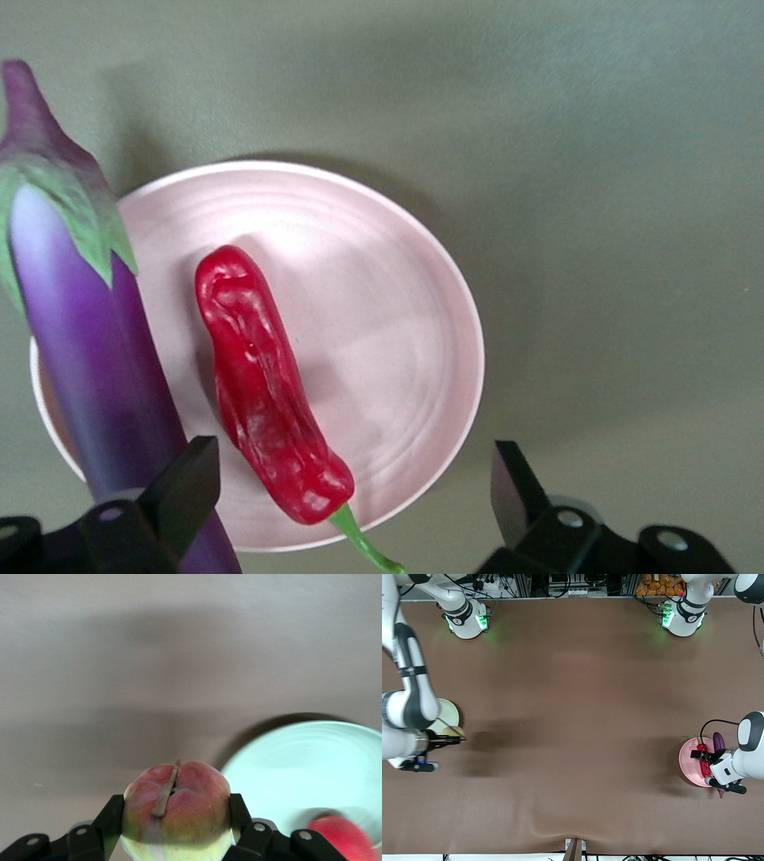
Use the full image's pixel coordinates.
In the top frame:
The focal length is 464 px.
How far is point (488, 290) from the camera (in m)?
0.24
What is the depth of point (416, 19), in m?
0.19
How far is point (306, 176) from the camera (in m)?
0.18
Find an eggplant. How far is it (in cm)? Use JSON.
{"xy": [84, 337], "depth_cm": 15.7}
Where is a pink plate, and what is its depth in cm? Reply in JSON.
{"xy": [394, 311], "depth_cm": 22.7}
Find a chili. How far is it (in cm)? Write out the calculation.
Location: (265, 388)
Edge pixels: (237, 446), (311, 411)
Span in the image = √((311 − 237)² + (446 − 411)²) = 82 px
Actual span ≈ 3.7 cm
Depth = focal length × actual span ÷ span in the image = 464 × 3.7 ÷ 82 = 20.9 cm
